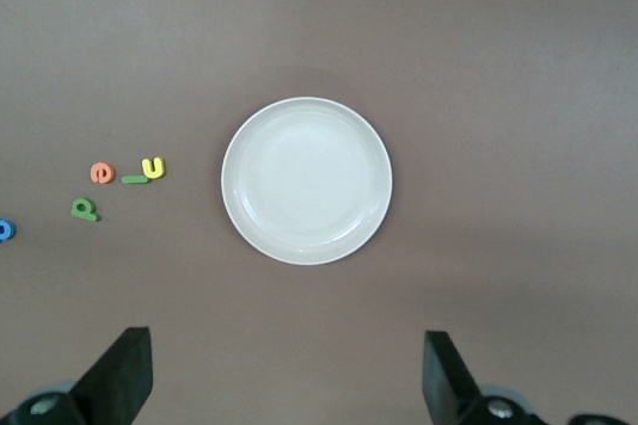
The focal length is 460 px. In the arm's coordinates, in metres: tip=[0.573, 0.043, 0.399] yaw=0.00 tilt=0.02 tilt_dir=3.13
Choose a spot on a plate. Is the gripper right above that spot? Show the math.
Plate: at (307, 177)
Going straight down, the gripper lands at: (318, 183)
Gap right in the image ≈ -0.013 m
Gap up in the image ≈ 0.008 m
Image right, in the arm's axes = (cos(yaw), sin(yaw)) = (cos(0.00), sin(0.00)) = (1.000, 0.000)
Image up, in the arm's axes = (-sin(yaw), cos(yaw)) = (0.000, 1.000)
Move = gap right × image right + gap up × image up = -0.013 × (1.000, 0.000) + 0.008 × (0.000, 1.000) = (-0.013, 0.008) m
Target = tip + move = (0.573, 0.043) + (-0.013, 0.008) = (0.560, 0.051) m
Distance to move = √((-0.013)² + 0.008²) = 0.015 m
Lined up (within 0.02 m)? 0.015 < 0.02, so yes
